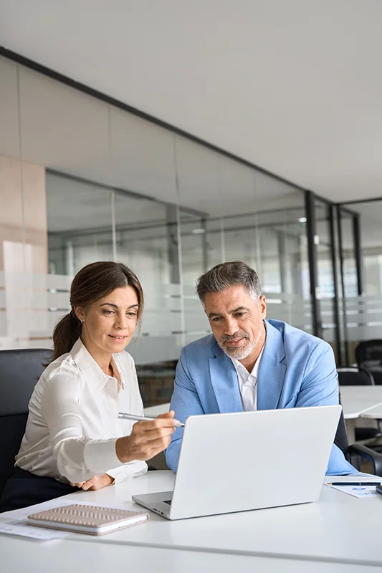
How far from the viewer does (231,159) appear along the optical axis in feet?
23.8

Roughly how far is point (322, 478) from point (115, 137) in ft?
13.8

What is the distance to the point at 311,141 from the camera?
22.1 ft

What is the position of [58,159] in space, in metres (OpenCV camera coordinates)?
(-0.92, -0.88, 4.69)

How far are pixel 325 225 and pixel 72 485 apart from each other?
840 centimetres

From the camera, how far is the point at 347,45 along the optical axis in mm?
4402

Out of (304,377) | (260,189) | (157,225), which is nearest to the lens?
(304,377)

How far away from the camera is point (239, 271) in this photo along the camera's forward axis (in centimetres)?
229

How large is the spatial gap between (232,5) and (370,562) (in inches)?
128

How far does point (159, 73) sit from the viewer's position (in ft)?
15.6

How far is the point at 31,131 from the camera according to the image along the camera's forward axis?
4.47 metres

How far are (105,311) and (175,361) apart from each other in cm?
383

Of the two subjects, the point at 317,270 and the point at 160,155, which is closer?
the point at 160,155

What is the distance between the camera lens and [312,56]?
4559mm

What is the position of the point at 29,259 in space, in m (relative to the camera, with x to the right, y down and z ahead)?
(-1.04, -0.17, 4.36)

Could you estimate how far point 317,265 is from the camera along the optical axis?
950 centimetres

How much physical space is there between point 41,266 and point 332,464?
283cm

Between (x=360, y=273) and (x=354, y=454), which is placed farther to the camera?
(x=360, y=273)

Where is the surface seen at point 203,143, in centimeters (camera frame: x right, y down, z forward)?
(12, -140, 662)

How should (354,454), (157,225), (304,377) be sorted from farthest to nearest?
(157,225) > (354,454) > (304,377)

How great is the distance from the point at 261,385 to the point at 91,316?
23.8 inches

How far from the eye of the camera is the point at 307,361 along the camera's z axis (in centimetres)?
222

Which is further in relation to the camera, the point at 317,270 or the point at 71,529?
the point at 317,270
